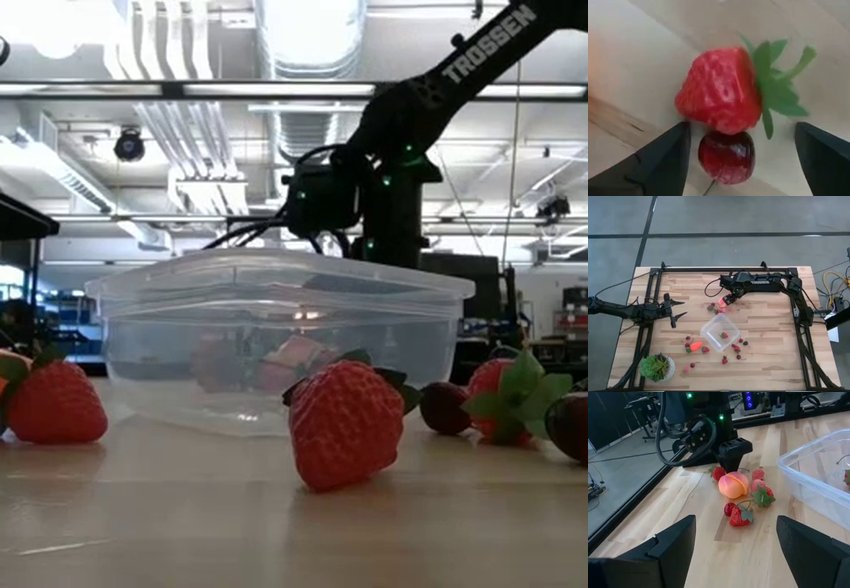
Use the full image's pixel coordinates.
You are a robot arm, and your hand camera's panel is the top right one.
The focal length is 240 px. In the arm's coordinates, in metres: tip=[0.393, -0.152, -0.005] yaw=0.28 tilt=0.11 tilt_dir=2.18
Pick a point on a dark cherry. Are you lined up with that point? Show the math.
Dark cherry: at (727, 155)
Spot straight below the gripper: (749, 133)
Error right in the image ~ -0.010 m
Error up in the image ~ -0.005 m
Image right, in the arm's axes = (cos(yaw), sin(yaw)) = (cos(0.28), sin(0.28)) = (0.961, 0.276)
Image up, in the arm's axes = (-sin(yaw), cos(yaw)) = (-0.276, 0.961)
Move = error right * image right + error up * image up = -0.010 * (0.961, 0.276) + (-0.005) * (-0.276, 0.961) = (-0.008, -0.008) m
Target = tip + move = (0.393, -0.152) + (-0.008, -0.008) = (0.385, -0.160) m
Length of the move = sqrt((-0.008)**2 + (-0.008)**2) = 0.011 m
Lined up (within 0.02 m)? 0.011 < 0.02, so yes
